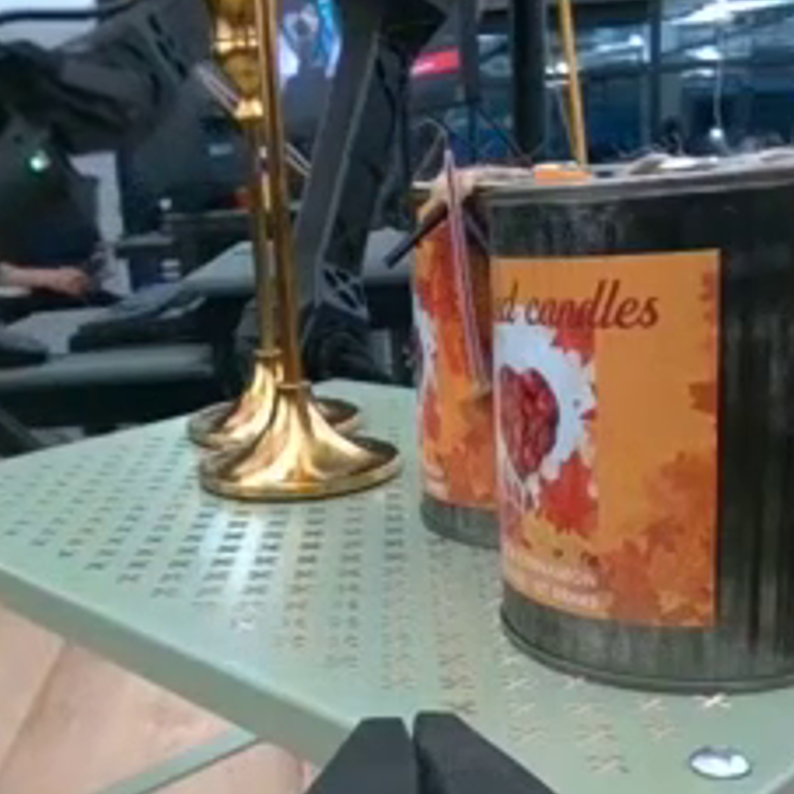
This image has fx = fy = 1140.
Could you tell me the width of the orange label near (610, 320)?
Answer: around 3.6 cm
